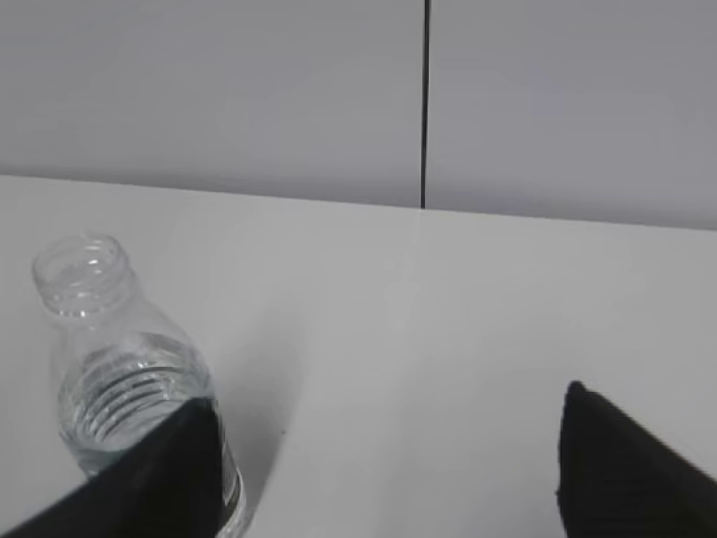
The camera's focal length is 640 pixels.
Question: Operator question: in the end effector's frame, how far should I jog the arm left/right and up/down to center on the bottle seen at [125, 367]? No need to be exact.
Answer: 10 cm left, 5 cm down.

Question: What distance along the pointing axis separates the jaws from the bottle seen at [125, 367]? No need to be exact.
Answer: 11 cm.

